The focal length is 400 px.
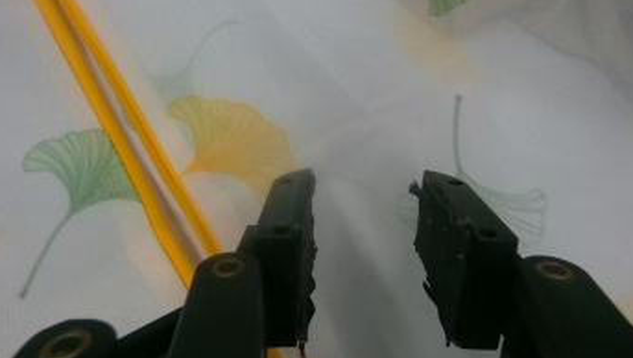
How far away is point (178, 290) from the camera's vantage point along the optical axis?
130 mm

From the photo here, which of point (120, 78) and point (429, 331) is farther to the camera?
point (120, 78)

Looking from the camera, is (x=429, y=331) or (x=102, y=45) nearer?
(x=429, y=331)

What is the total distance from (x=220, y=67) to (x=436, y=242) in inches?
4.50

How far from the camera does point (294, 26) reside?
171 mm

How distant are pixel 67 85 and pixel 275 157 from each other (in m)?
0.087

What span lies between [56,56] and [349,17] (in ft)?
0.397

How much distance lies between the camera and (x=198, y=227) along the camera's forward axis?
0.137m

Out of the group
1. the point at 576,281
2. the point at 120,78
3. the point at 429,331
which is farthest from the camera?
the point at 120,78

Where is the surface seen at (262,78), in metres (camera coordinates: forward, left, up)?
(0.161, 0.021, 0.040)

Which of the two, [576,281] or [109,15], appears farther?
[109,15]

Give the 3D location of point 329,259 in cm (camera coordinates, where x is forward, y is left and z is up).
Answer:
(13.5, -0.4, -2.7)

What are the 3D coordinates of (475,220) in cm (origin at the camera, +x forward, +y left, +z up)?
(7.7, -3.1, -0.8)

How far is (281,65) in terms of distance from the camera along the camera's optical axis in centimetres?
16.3

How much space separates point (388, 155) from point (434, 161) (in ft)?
0.058

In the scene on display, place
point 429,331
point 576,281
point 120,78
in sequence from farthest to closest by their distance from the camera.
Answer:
point 120,78 > point 429,331 > point 576,281

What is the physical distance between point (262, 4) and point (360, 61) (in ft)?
0.165

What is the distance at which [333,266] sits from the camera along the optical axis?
0.439 feet

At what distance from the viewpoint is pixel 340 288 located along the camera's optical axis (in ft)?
0.430

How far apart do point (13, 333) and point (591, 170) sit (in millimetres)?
208

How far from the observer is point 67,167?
0.145 m

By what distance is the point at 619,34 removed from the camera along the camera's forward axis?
17.9 cm

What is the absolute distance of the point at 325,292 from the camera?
0.429 feet
